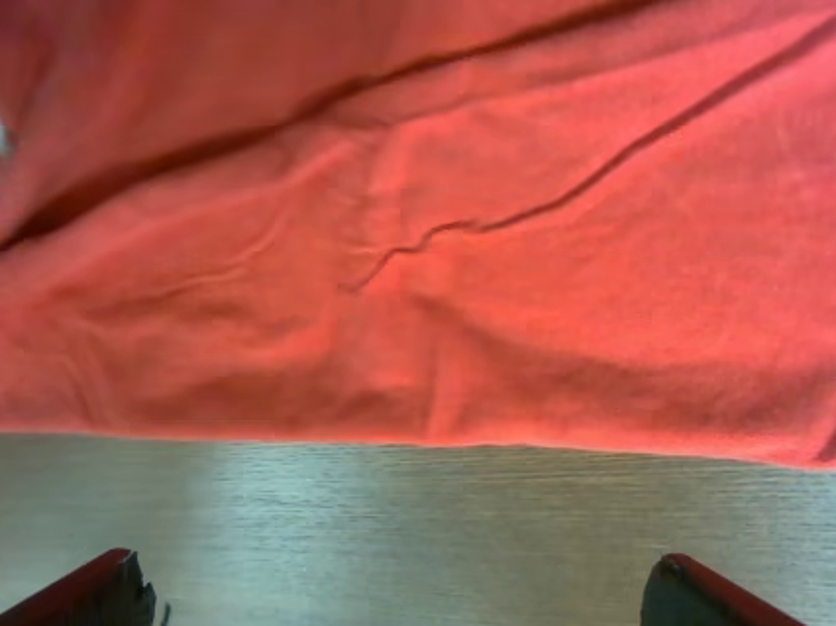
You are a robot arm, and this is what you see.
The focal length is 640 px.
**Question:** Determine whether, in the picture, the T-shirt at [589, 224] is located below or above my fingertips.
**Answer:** In the picture, the T-shirt at [589, 224] is above the fingertips.

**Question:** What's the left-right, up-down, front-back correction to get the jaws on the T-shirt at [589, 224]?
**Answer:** 5.7 centimeters to the right, 2.7 centimeters up and 11.4 centimeters forward, gripper frame.

